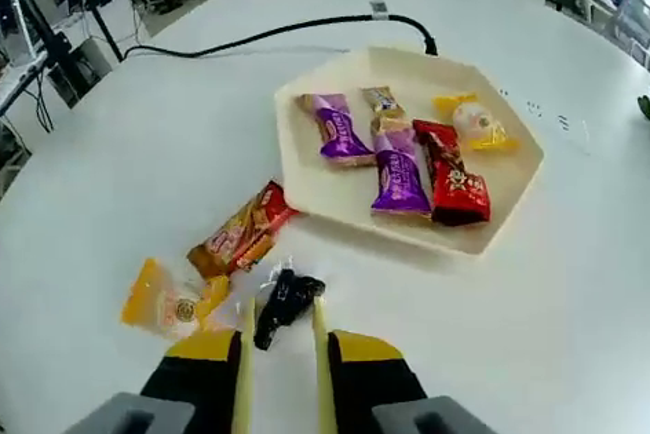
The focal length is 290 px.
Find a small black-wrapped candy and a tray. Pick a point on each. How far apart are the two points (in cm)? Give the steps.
Small black-wrapped candy: pixel (285, 294), depth ≈ 15.8 cm
Tray: pixel (510, 185), depth ≈ 15.9 cm
Offset across the image ≈ 17.1 cm
Depth offset = 15.9 − 15.8 = 0.1 cm
Straight-line distance = √(offset across the image² + depth offset²) = √(17.1² + 0.1²) = 17.1 cm
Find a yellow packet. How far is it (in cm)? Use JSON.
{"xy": [161, 299], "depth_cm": 17.0}
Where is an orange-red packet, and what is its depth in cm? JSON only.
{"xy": [244, 230], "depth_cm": 19.0}
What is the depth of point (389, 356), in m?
0.083
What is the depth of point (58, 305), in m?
0.196
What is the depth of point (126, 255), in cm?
21.2
